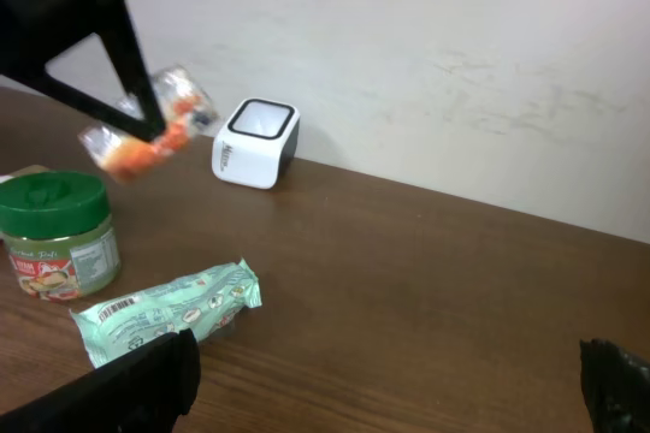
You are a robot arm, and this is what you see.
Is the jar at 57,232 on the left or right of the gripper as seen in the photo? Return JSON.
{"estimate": "left"}

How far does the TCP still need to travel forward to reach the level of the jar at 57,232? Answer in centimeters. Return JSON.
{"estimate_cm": 17.3}

